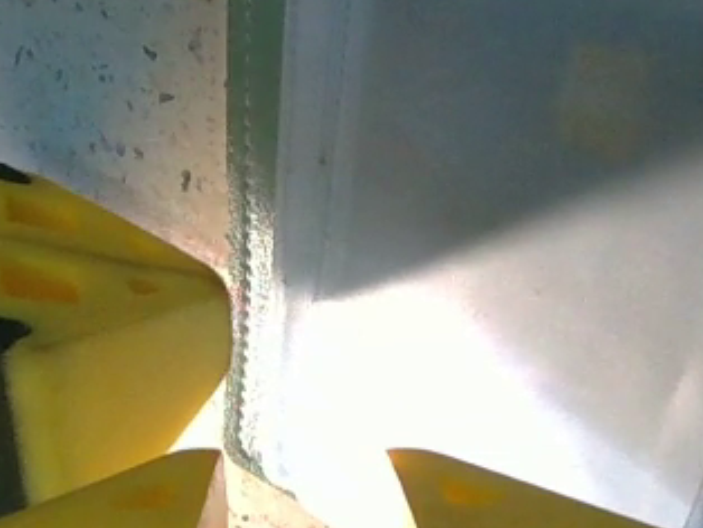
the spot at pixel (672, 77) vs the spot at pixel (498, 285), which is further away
The spot at pixel (498, 285).
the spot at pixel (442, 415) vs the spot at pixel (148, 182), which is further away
The spot at pixel (148, 182).
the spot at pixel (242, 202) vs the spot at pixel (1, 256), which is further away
The spot at pixel (242, 202).
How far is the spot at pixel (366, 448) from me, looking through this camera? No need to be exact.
14 centimetres.
